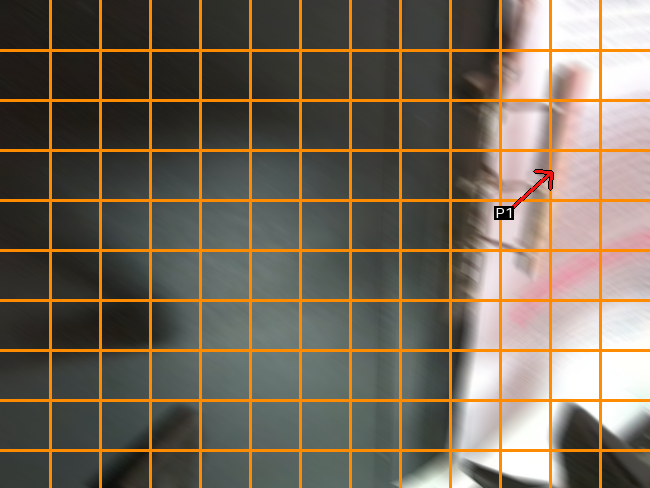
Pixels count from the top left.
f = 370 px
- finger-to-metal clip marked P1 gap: 9 cm
